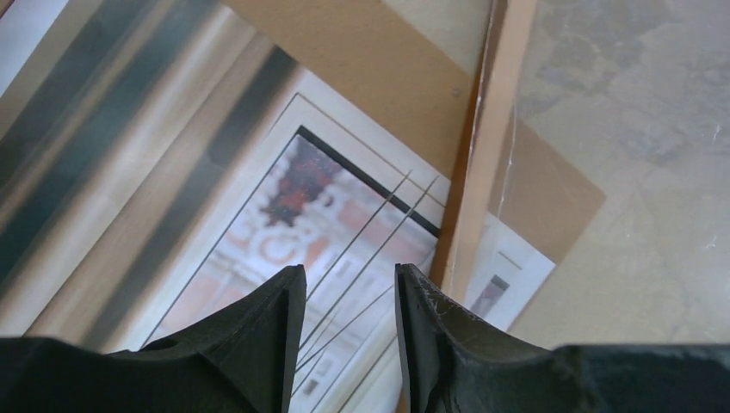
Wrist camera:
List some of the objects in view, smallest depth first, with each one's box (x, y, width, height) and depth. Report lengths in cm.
1. wooden strip: [0, 6, 256, 328]; 18.0 cm
2. wooden strip: [28, 34, 245, 308]; 18.6 cm
3. brown cardboard sheet: [226, 0, 378, 262]; 19.2 cm
4. wooden strip: [224, 0, 249, 176]; 19.3 cm
5. wooden strip: [442, 0, 94, 302]; 20.8 cm
6. wooden strip: [430, 0, 77, 287]; 20.9 cm

